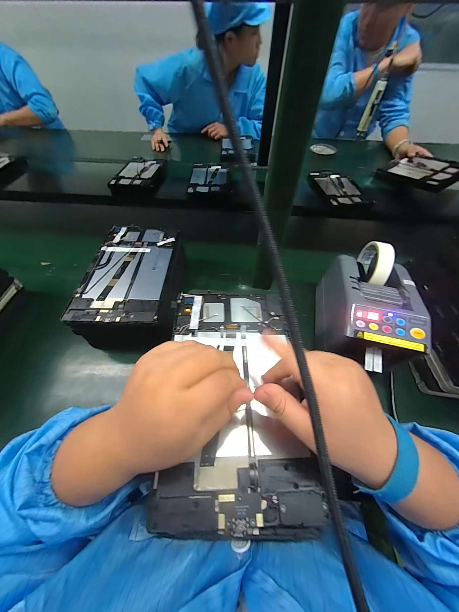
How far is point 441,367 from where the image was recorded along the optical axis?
34.4 cm

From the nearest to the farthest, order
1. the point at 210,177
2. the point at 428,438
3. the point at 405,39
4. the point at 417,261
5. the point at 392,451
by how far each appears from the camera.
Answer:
the point at 392,451 < the point at 428,438 < the point at 417,261 < the point at 210,177 < the point at 405,39

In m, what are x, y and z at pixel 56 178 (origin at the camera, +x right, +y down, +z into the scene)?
(-1.344, -0.993, 1.647)

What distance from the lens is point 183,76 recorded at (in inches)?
36.16

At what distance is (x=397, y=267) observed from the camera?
0.350 meters

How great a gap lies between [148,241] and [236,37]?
0.997m

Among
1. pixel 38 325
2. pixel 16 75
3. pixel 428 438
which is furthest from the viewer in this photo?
pixel 16 75

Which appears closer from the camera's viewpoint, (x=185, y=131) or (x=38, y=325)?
(x=38, y=325)

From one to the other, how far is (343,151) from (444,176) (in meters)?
0.638

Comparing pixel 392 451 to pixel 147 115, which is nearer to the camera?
pixel 392 451

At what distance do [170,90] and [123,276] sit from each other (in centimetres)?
107.1

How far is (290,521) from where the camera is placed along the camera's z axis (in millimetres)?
170

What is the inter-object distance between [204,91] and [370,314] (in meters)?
1.312

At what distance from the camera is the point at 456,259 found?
356mm

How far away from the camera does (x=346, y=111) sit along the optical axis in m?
1.026

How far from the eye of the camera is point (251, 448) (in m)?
0.200

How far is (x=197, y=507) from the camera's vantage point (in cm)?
17.3

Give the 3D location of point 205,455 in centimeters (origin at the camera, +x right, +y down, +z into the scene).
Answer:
(-2.2, 13.8, 19.5)

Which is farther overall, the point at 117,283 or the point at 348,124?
the point at 348,124

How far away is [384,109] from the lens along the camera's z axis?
1.008 metres

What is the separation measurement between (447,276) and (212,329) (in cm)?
41.7

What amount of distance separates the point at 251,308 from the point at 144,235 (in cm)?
29.6

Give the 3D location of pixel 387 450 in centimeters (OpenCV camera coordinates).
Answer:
(11.5, 10.5, 15.4)
